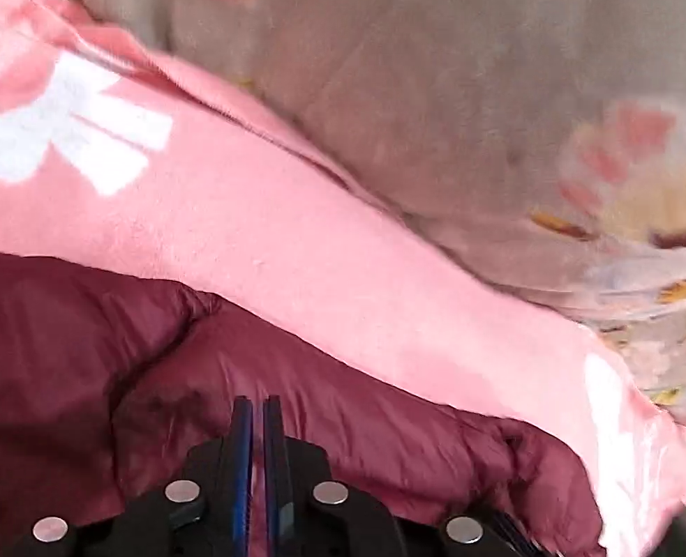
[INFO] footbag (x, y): not in the image
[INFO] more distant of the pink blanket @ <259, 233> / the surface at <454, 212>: the surface at <454, 212>
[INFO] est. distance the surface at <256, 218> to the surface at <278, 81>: 0.098 m
